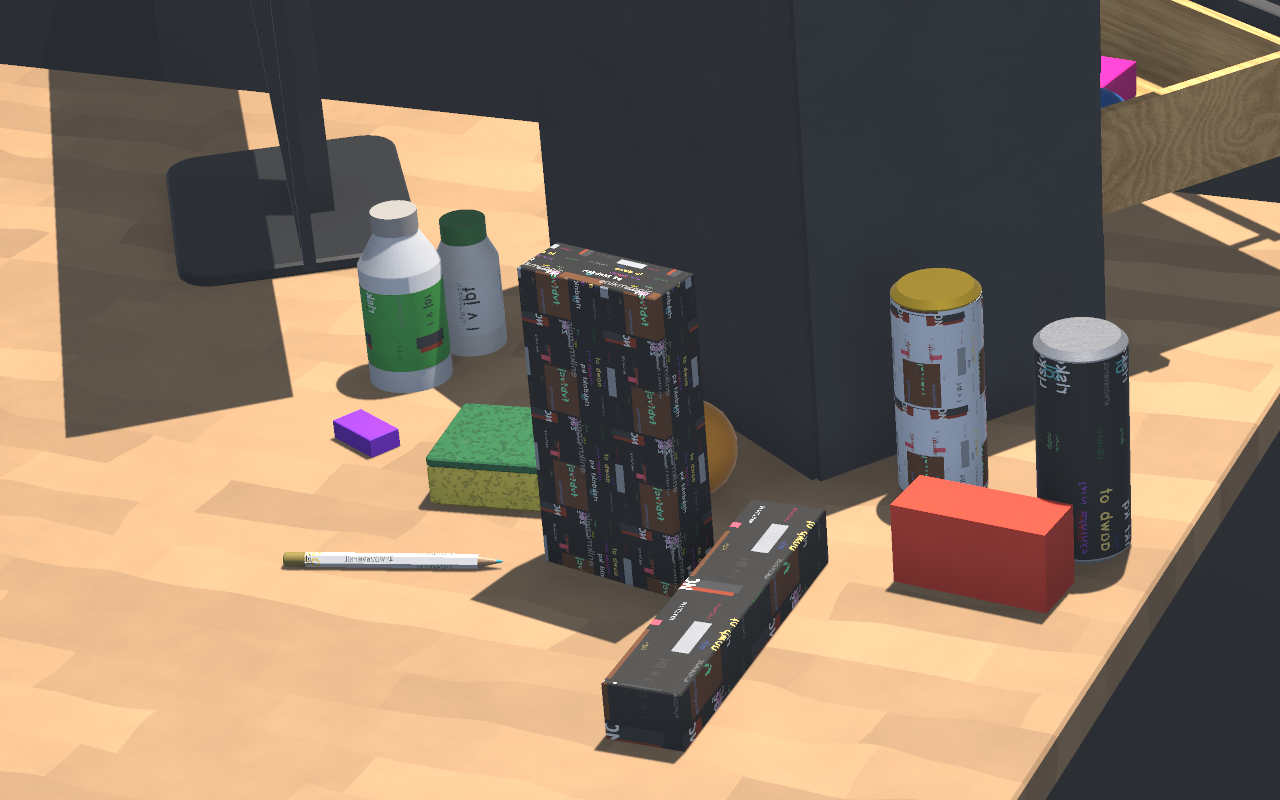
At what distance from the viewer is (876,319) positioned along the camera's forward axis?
2.130 metres

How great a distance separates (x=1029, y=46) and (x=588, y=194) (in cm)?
32.8

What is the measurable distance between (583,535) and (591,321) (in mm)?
142

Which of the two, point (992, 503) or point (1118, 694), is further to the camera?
point (1118, 694)

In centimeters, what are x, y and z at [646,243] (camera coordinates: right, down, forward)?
(0.4, -9.8, 225.0)

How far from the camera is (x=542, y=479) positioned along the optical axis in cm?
206.2

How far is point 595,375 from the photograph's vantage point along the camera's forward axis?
200.3 cm

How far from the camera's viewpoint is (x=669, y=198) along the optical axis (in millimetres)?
2206

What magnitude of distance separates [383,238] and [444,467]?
0.632 ft

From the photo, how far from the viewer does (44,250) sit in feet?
8.368

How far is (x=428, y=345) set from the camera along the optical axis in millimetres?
2291

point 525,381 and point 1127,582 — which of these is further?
point 525,381

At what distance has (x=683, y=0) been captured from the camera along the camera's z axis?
2118 millimetres

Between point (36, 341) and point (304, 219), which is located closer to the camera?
point (304, 219)

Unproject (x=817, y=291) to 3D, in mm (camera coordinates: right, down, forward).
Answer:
(104, -63, 2099)

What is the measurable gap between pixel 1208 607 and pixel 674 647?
882 mm

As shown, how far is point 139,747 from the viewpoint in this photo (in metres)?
1.937
